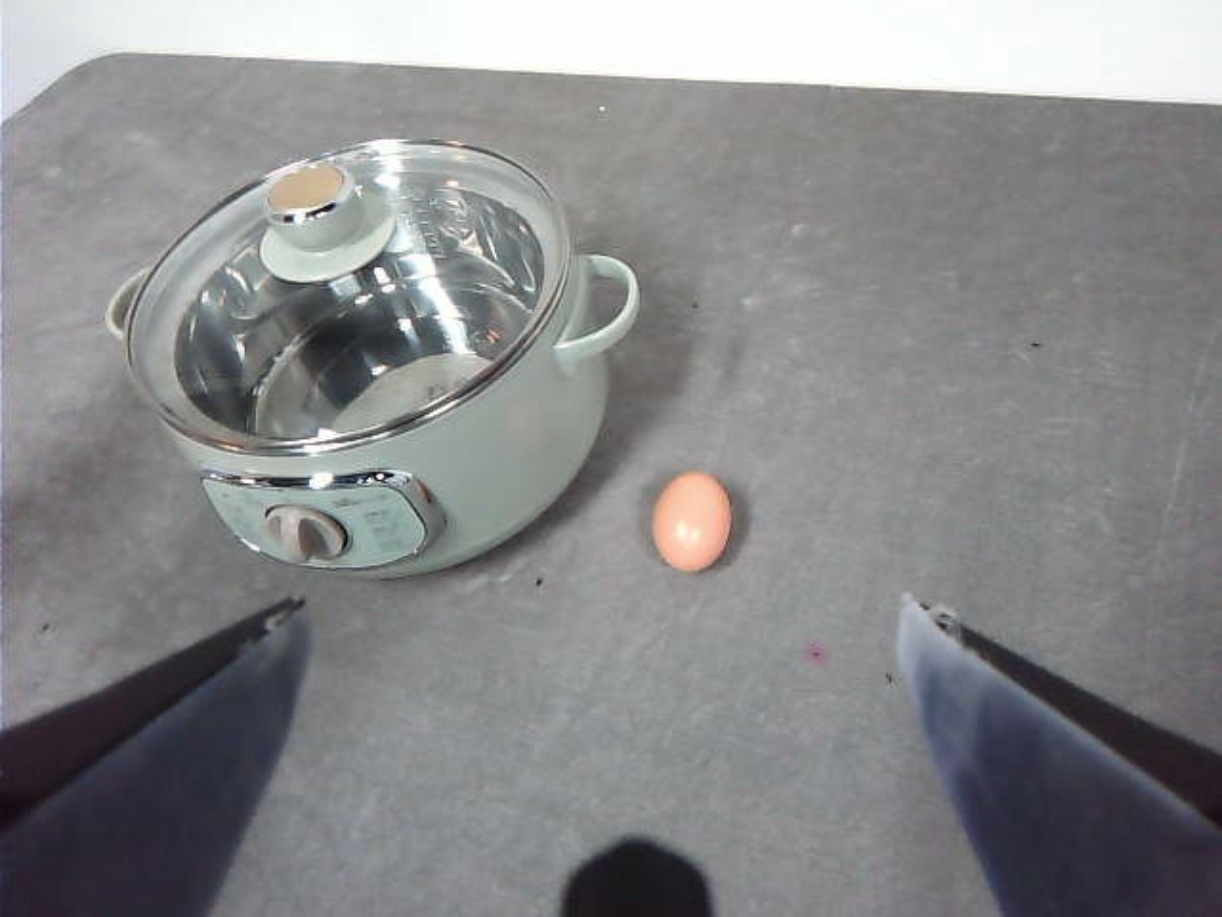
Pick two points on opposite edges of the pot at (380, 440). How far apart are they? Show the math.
Physical size: about 22.3 cm
Edge pixels: (200, 475), (574, 237)
Apparent size = sqrt((574 - 200)^2 + (475 - 237)^2) = 443 px
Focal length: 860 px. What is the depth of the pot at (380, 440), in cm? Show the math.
Depth = focal length * physical size / apparent size = 860 * 22.3 / 443 = 43.3 cm
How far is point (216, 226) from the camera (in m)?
0.49
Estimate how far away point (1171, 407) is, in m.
0.50
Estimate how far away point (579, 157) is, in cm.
72.6
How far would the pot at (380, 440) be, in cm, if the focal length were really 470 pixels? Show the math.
Depth = focal length * physical size / apparent size = 470 * 22.3 / 443 = 23.7 cm
